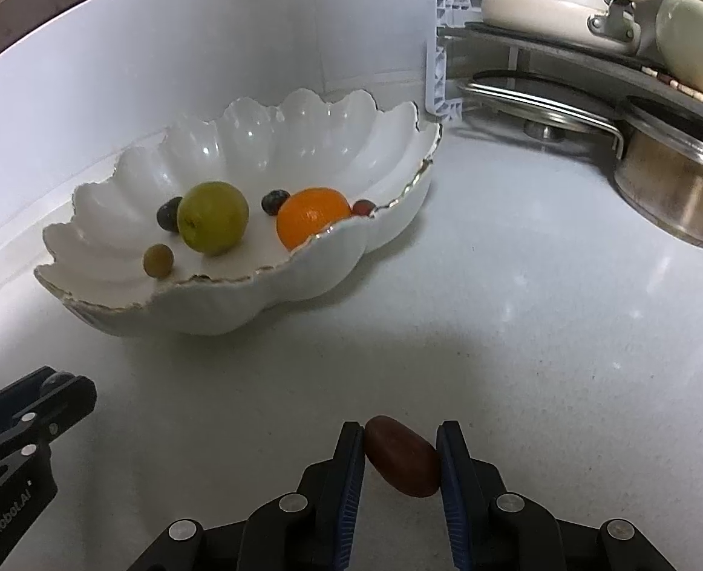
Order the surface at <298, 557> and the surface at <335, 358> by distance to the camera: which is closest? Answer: That would be the surface at <298, 557>.
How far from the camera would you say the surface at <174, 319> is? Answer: Looks like 0.145 meters.
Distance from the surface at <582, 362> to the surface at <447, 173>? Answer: It comes to 0.215 meters.
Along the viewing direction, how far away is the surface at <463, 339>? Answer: About 0.181 meters from the camera.
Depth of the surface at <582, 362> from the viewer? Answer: Estimated at 0.161 meters.
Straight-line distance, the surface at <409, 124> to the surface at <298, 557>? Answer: Somewhere around 0.266 meters.
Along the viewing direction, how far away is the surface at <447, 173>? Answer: The surface at <447, 173> sits about 0.319 meters away.
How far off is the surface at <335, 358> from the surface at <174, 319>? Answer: Approximately 0.080 meters.
